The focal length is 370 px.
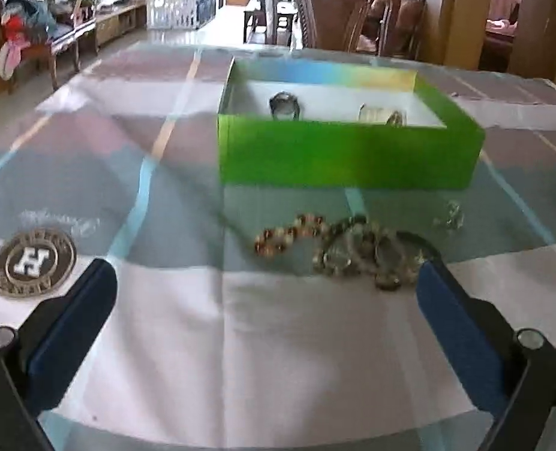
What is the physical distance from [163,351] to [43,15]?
322.2 cm

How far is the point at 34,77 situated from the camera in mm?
2725

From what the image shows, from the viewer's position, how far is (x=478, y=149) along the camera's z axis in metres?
0.344

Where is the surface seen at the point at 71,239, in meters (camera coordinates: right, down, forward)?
(-0.173, 0.019, 0.277)

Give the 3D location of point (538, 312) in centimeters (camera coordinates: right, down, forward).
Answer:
(21.6, 8.4, 24.7)

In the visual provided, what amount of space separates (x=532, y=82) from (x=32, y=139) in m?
1.141

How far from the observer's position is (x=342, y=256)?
293 millimetres

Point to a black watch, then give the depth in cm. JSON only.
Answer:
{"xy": [284, 106], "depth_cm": 47.3}

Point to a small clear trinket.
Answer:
(449,217)

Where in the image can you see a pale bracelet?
(382, 116)

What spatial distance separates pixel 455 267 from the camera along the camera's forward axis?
28.9 centimetres

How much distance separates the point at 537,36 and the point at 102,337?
360.5cm

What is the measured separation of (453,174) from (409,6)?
8.617 ft

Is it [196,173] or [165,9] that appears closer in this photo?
[196,173]

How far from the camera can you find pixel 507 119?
22.09 inches

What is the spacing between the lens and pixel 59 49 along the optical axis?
2406mm

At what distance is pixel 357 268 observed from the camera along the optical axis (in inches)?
11.05

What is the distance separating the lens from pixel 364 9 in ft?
3.267

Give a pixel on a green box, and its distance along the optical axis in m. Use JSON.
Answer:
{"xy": [349, 154], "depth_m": 0.339}

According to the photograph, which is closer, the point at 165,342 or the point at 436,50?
the point at 165,342

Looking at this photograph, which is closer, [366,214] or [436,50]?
[366,214]
